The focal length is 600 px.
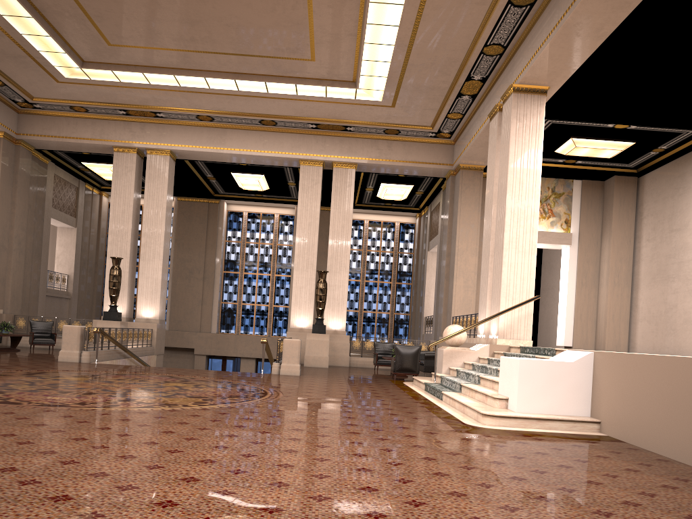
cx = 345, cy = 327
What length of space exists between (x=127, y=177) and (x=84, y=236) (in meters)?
6.58

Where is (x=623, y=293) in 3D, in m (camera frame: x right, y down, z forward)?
(8.47, -1.04, 18.17)

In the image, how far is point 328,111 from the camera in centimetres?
1698

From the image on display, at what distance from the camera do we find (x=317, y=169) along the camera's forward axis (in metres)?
18.6

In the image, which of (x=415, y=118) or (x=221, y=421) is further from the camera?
(x=415, y=118)

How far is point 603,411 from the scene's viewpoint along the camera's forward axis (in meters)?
7.04

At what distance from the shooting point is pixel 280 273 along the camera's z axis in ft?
85.0

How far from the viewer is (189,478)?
3786 millimetres

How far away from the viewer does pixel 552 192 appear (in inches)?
744

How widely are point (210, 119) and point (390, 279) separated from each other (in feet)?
35.7

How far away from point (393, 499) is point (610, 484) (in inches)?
71.4

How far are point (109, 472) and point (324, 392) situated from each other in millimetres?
6077

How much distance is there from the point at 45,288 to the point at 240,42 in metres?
12.1

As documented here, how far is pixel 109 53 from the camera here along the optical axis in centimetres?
1443

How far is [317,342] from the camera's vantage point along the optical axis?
17.0 meters

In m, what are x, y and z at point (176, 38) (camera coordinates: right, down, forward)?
(-3.86, -6.56, 13.51)

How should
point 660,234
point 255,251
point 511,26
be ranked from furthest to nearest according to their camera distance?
point 255,251 → point 660,234 → point 511,26

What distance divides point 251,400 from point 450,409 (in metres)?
2.81

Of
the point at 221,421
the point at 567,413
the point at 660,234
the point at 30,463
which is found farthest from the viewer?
the point at 660,234

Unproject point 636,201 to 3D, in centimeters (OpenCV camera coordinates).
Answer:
(896, -388, 1833)

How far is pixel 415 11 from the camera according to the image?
454 inches

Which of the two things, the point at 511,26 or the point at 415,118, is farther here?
the point at 415,118

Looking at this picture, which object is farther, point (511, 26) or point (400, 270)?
point (400, 270)
